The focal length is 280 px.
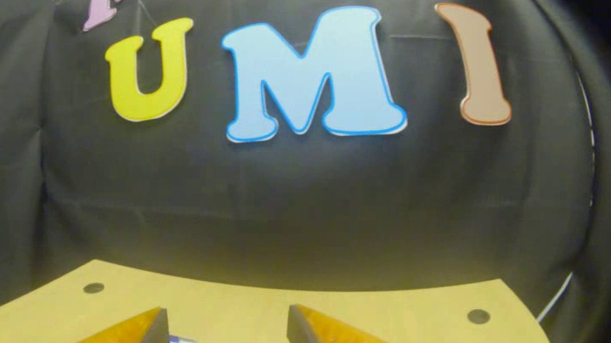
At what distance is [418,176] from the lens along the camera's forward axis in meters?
0.505

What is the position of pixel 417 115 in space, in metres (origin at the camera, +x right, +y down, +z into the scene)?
(0.221, -0.122, 0.484)

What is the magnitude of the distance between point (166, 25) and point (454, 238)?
3.044 feet

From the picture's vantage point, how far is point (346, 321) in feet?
1.437

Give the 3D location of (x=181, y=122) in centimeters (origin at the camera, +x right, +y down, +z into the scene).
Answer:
(-28.7, -13.8, 59.1)

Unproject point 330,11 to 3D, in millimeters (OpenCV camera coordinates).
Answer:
(82, -389, 497)

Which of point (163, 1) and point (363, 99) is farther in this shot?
point (163, 1)

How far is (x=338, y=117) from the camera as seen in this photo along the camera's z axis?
505 millimetres

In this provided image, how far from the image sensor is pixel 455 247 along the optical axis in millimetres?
517

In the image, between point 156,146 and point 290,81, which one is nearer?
point 290,81

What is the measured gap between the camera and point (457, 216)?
0.509 m

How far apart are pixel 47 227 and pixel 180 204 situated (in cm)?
68.5

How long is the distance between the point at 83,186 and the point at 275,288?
67.2 cm

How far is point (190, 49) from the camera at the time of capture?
57.9 cm

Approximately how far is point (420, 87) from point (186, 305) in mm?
674

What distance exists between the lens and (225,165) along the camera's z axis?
0.574 metres

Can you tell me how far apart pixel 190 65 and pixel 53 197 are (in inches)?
28.70

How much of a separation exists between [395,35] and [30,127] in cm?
118.8

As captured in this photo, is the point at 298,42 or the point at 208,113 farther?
the point at 208,113

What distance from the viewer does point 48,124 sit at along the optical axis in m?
0.640

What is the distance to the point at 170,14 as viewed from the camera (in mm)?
579
